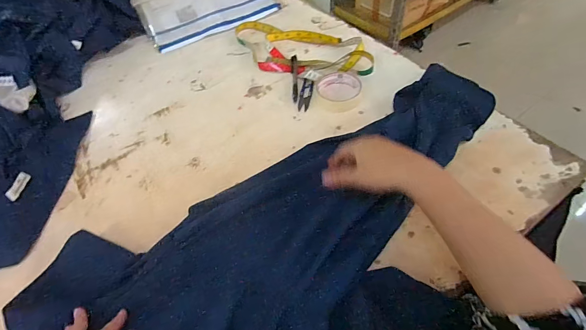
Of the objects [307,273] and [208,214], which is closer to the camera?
[307,273]

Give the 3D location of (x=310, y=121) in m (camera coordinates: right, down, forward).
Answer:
(0.031, -0.076, 0.581)

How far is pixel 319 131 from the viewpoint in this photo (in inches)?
22.18

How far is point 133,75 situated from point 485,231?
705 mm

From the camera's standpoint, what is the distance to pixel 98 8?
2.522 feet

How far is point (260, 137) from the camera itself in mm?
573

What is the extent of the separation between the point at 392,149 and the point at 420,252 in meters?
0.139

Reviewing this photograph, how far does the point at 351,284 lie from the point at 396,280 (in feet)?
0.177

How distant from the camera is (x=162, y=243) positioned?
17.55 inches

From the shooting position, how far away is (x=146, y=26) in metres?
0.815

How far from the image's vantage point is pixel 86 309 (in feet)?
1.265

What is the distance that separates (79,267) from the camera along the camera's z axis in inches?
16.36

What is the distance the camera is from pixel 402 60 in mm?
662

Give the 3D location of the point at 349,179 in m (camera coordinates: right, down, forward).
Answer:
(0.069, 0.017, 0.408)

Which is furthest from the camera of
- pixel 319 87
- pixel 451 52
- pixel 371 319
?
pixel 451 52

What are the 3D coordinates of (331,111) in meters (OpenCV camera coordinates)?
(0.069, -0.095, 0.589)

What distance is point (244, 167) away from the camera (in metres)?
0.535

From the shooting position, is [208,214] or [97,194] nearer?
[208,214]

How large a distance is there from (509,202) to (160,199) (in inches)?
19.71

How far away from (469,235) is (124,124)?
1.916ft

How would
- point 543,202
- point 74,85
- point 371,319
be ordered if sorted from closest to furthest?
point 371,319, point 543,202, point 74,85

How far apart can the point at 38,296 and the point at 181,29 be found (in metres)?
0.627

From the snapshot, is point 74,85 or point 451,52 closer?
point 74,85
